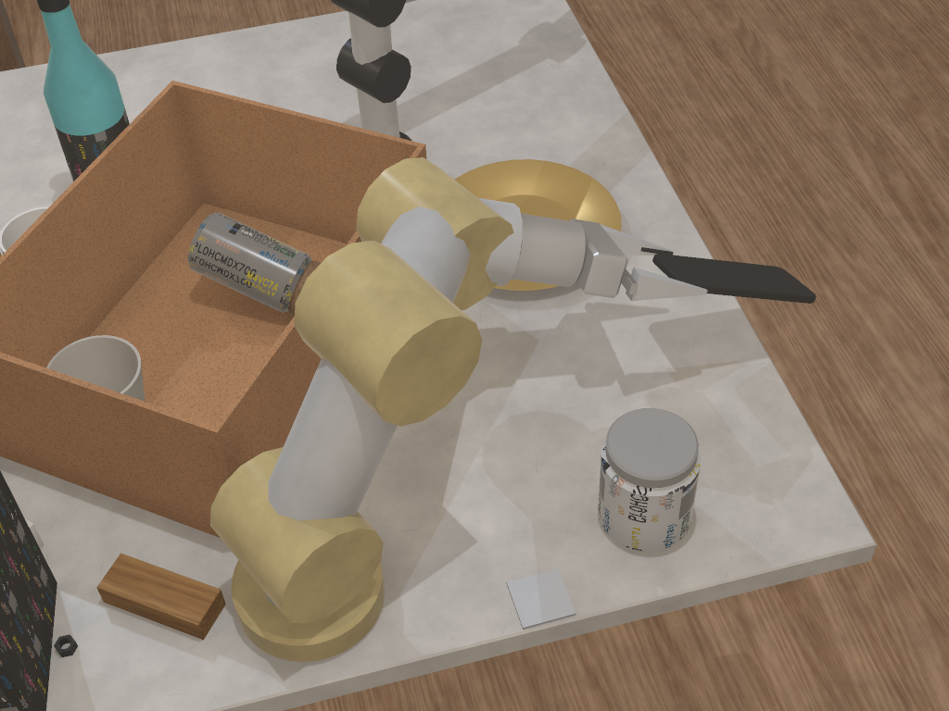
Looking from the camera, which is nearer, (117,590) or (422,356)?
(422,356)

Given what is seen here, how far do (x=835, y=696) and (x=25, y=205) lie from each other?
1.442 m

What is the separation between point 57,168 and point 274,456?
0.673m

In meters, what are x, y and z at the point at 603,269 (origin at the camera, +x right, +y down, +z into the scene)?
(0.117, -0.078, 1.174)

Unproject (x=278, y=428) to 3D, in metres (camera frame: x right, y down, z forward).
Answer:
(-0.176, 0.065, 1.162)

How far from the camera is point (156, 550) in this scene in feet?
3.883

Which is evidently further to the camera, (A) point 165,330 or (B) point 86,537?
(A) point 165,330

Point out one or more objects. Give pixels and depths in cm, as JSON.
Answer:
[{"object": "phone", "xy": [735, 278], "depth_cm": 125.1}, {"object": "jar", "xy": [648, 480], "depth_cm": 108.5}]

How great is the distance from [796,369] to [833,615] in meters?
0.554

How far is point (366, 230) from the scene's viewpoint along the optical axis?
116.9 centimetres

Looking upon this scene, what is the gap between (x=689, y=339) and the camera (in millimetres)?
1337

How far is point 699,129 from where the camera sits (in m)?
3.073

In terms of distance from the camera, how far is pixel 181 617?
1106 mm

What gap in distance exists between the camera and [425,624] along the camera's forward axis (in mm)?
1122

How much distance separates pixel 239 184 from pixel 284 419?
38.9 centimetres

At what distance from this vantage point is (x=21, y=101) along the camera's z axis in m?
1.654

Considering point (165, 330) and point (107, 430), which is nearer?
point (107, 430)

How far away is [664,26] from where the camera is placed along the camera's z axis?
11.036ft
